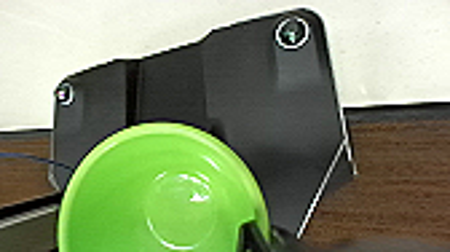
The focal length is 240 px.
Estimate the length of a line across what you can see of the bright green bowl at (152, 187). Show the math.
True size ≈ 12.1 cm
Edges: (68, 187), (258, 187)
Apparent size = 258 - 68 = 190 px
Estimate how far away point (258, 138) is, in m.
0.41
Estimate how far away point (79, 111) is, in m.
0.58
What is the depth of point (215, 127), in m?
0.44
